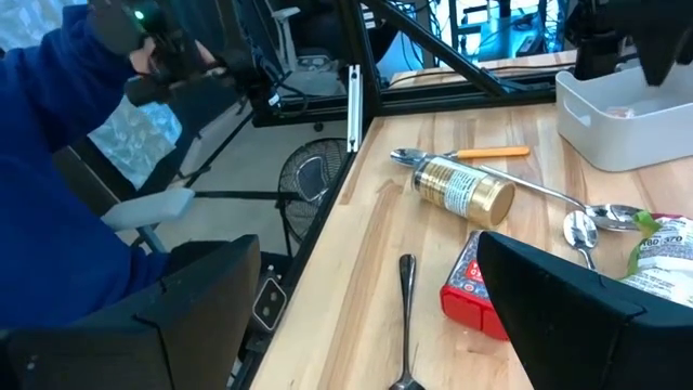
Question: Suppose a fan blew on the white bin at (624, 144) from the side that faces the centre of the picture. Which way would it get pushed, right or left?
Answer: right

Question: Suppose a robot drags the white bin at (624, 144) a little to the right. Relative to the image, is that toward the centre or away from the centre?
Answer: away from the centre

